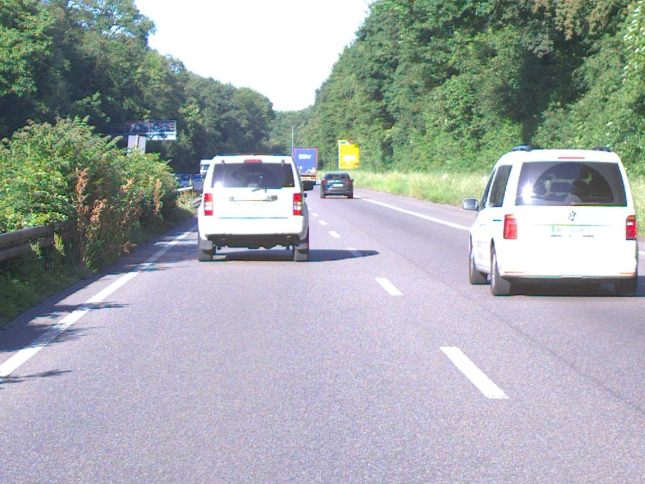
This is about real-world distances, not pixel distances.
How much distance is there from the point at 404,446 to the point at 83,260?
63.7ft

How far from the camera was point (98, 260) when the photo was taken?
104ft

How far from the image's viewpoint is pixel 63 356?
17.7 metres

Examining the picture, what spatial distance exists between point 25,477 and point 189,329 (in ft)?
30.5

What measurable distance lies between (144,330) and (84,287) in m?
6.62

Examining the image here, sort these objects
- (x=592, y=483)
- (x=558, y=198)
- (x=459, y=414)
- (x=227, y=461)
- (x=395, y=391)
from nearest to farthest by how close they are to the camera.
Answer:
(x=592, y=483), (x=227, y=461), (x=459, y=414), (x=395, y=391), (x=558, y=198)

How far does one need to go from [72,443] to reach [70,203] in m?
18.4

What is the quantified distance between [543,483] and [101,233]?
2156 cm

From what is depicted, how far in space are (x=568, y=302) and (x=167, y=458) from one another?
13961 mm

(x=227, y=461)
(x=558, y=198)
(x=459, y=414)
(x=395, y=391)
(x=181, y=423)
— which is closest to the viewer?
(x=227, y=461)

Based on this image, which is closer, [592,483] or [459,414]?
[592,483]

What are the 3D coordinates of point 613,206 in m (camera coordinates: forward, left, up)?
(25.23, -3.34, 0.41)

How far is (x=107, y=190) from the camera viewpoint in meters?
34.2

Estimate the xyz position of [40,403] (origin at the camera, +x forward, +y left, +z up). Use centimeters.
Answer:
(1431, 183, -104)

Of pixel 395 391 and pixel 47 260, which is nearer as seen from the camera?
pixel 395 391

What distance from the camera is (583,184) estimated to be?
25279mm

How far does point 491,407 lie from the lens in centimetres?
1424

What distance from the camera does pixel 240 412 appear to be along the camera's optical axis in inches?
546

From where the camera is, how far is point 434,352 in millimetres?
18200

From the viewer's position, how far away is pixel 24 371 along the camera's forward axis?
1633 centimetres

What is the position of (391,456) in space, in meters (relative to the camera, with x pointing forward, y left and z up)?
(11.80, -0.37, -1.14)

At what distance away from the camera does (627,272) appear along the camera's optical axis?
25.2 meters

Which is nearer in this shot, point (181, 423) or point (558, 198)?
point (181, 423)
